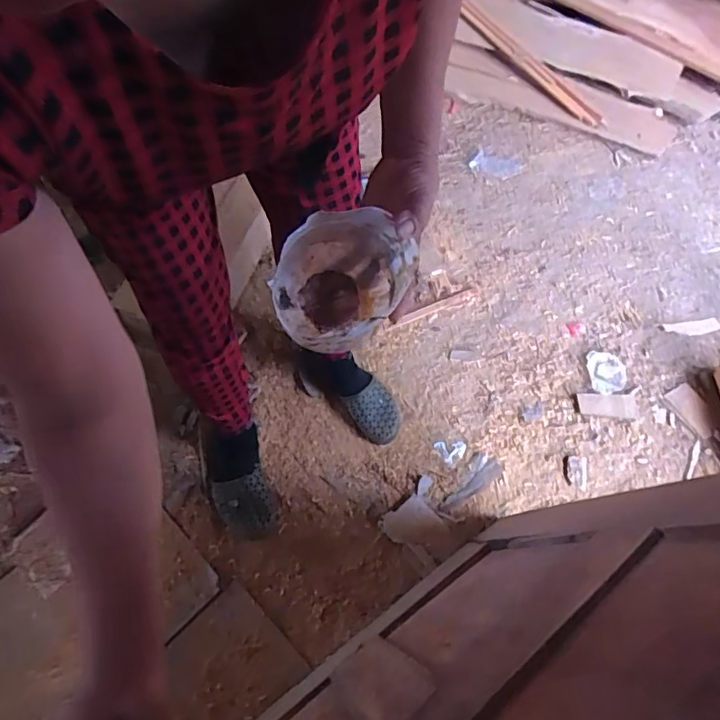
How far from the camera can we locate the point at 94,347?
33.8cm

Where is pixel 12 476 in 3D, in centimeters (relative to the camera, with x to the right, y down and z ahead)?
(-65.0, 21.8, 98.9)

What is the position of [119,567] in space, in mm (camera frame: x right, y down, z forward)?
(-172, 148, 378)

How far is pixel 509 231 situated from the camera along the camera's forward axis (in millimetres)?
1342

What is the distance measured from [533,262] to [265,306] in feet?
2.142

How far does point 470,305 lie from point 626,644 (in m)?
0.912

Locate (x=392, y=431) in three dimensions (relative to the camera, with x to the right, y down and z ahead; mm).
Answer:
(62, 138, 1018)

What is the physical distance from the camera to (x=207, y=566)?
2.933 feet

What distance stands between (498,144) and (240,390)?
1.113 meters

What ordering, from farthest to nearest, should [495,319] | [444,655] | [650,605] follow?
[495,319] > [444,655] > [650,605]

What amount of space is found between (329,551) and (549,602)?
0.523 metres

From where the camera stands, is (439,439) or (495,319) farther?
(495,319)

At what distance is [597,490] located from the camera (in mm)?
989

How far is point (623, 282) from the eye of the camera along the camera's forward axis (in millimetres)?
1244

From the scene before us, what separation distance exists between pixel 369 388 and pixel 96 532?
69.6cm

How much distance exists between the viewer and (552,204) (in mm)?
1376

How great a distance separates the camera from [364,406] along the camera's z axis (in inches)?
40.01

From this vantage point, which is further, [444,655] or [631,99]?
[631,99]

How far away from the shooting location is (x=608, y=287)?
123.3cm

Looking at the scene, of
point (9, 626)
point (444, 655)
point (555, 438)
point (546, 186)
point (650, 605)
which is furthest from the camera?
point (546, 186)

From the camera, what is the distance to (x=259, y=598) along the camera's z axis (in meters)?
0.878

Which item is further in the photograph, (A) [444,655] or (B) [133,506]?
(A) [444,655]

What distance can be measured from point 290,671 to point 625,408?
0.788m
